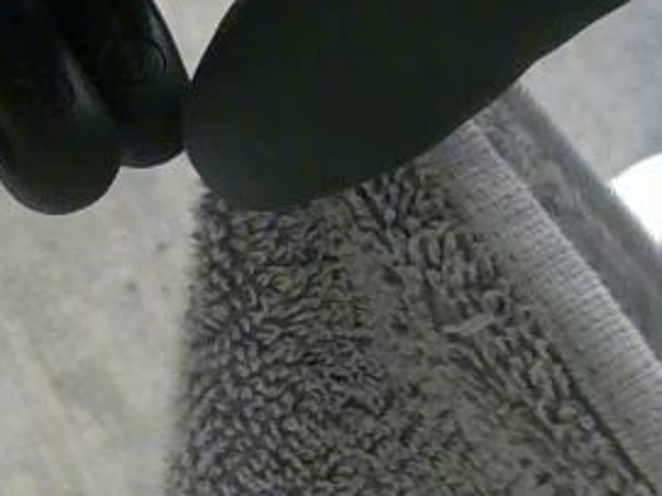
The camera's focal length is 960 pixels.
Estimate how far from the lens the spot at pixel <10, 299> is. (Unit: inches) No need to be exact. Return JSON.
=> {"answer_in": 26}
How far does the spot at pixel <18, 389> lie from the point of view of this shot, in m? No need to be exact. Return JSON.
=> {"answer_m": 0.68}
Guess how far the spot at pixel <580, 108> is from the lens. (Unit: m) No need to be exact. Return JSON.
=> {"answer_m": 0.97}
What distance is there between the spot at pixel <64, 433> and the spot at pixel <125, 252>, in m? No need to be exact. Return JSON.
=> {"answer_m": 0.14}
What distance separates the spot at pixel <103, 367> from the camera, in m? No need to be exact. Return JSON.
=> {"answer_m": 0.71}
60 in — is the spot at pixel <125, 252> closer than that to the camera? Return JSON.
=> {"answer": true}
